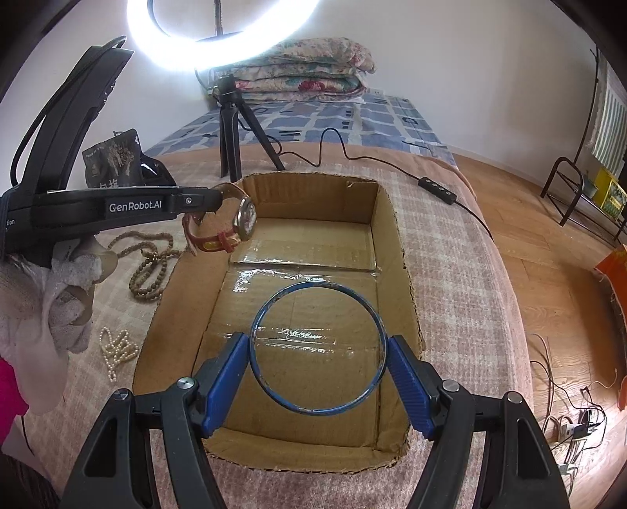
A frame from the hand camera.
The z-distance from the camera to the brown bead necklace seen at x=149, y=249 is 28.1 centimeters.
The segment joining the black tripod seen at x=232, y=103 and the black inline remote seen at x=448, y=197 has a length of 35.3 centimeters.
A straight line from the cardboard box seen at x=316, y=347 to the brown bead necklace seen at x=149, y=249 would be 26.9 centimeters long.
